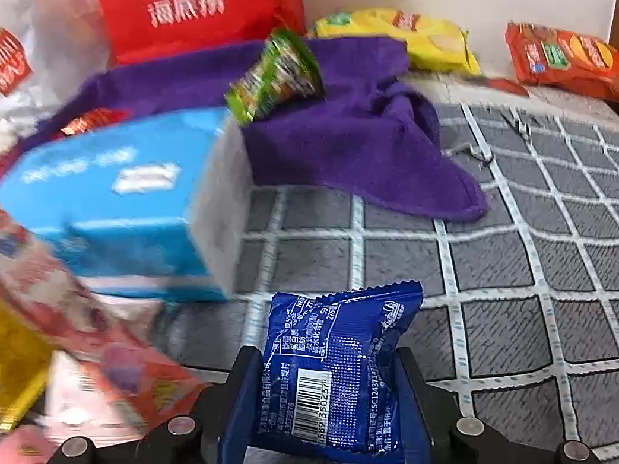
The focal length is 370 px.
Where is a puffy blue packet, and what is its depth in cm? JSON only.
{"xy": [326, 391], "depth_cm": 10.2}
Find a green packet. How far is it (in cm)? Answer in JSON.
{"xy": [287, 72], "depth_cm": 24.6}
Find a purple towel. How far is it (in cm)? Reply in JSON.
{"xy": [370, 139], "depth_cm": 18.1}
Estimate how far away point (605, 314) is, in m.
0.135
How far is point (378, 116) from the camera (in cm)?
22.9
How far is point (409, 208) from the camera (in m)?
0.187
